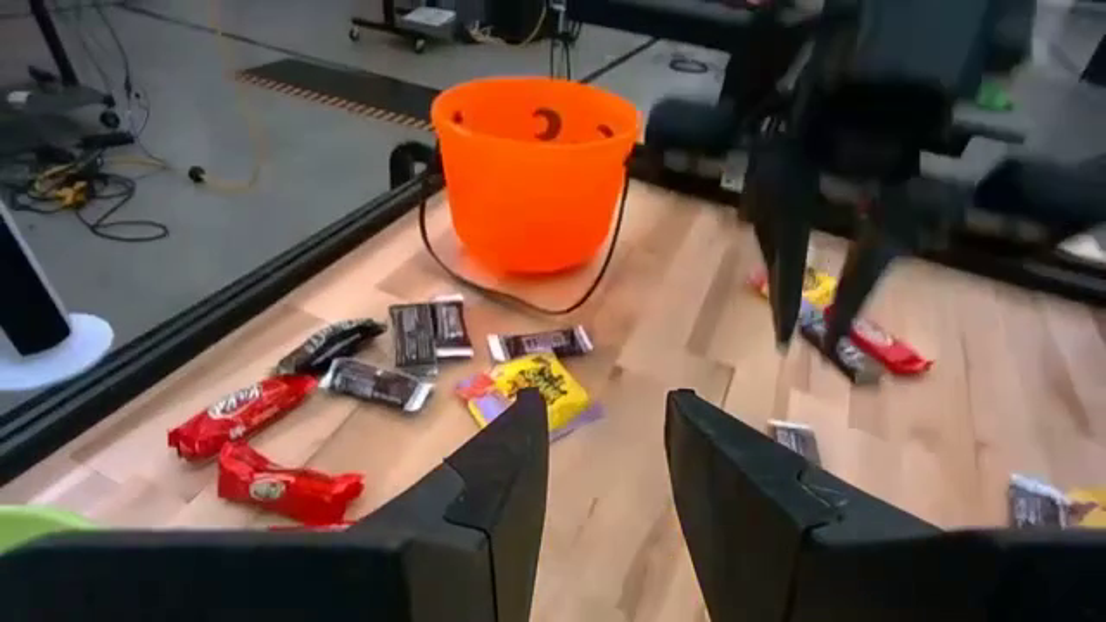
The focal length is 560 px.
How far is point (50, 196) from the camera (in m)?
2.13
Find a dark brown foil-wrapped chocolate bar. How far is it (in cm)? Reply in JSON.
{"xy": [355, 379], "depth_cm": 39.2}
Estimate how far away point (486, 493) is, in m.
0.07
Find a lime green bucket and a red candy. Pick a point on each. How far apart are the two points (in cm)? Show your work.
Lime green bucket: at (28, 520), depth ≈ 18.9 cm
Red candy: at (308, 495), depth ≈ 31.4 cm
Difference in the image plane ≈ 5.0 cm
Depth difference = 31.4 - 18.9 = 12.5 cm
Distance = sqrt(difference in the image plane^2 + depth difference^2) = sqrt(5.0^2 + 12.5^2) = 13.5 cm
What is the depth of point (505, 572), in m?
0.07
